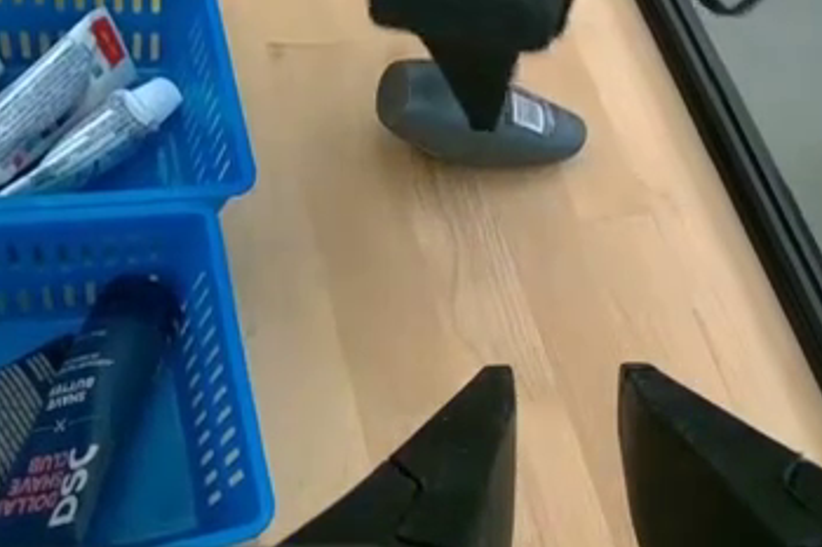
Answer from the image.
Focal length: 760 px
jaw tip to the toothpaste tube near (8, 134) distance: 26.0 centimetres
